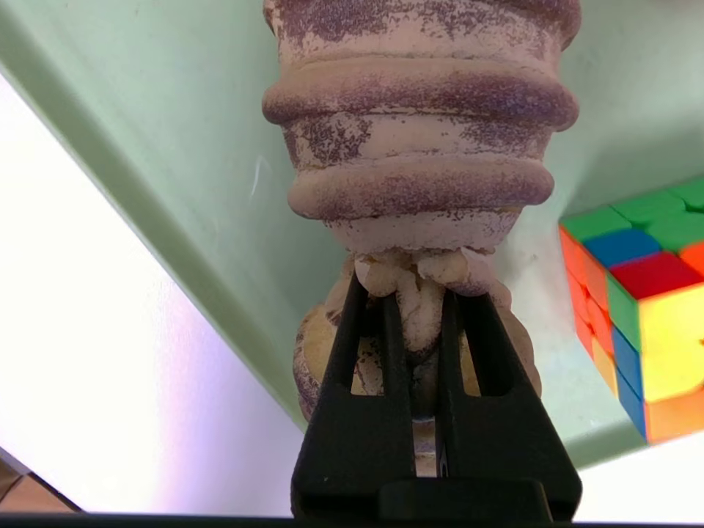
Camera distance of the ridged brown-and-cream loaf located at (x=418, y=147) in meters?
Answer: ~0.074 metres
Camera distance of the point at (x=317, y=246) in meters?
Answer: ~0.173 metres
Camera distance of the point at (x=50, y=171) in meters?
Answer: ~0.164 metres
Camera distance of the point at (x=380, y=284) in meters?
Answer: ~0.090 metres
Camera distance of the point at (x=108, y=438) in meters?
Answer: ~0.223 metres
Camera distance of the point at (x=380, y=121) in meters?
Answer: ~0.073 metres
